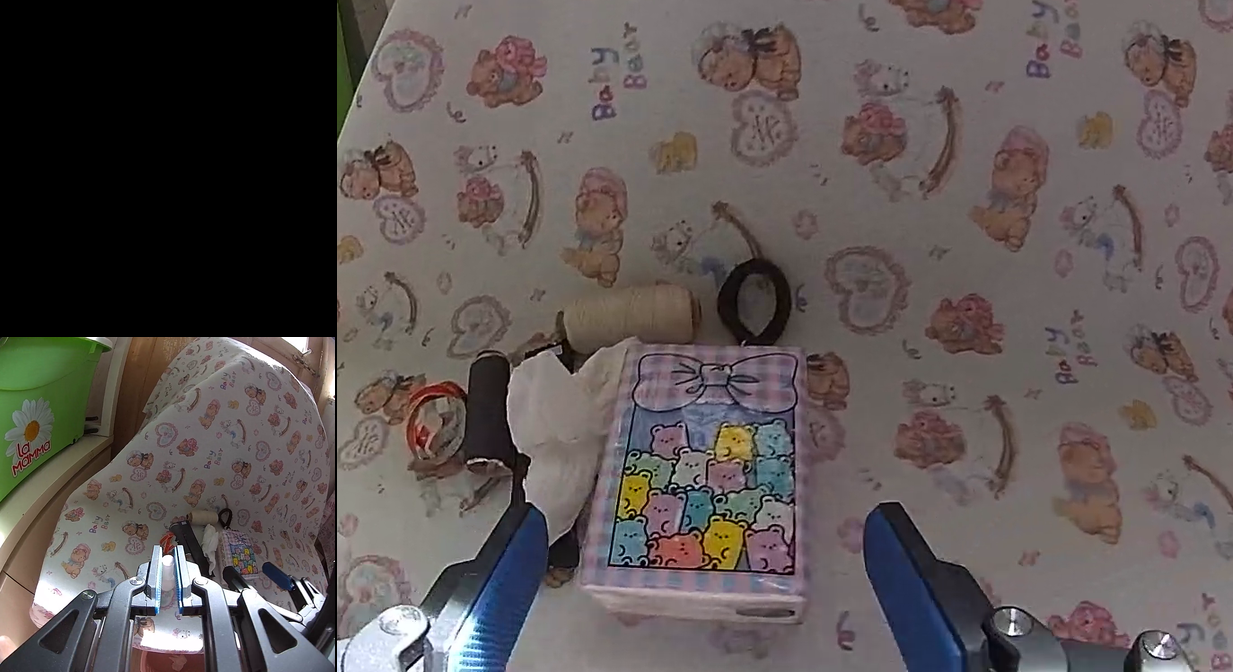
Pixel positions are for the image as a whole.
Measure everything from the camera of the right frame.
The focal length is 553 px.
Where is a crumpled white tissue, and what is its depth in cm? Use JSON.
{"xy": [549, 444], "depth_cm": 14.9}
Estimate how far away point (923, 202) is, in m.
0.191
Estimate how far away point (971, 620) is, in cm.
7.3
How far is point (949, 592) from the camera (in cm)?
8.0
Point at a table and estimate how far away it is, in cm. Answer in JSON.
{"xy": [1022, 390], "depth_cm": 18.0}
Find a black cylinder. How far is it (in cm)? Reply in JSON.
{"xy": [486, 415], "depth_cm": 17.7}
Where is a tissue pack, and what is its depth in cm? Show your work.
Position in the image: (702, 477)
Endpoints: (598, 480), (804, 486)
Span in pixels = √((804 − 598)² + (486 − 480)²) = 206 px
Actual span ≈ 5.1 cm
Depth = focal length × actual span / span in pixels = 553 × 5.1 / 206 = 13.7 cm
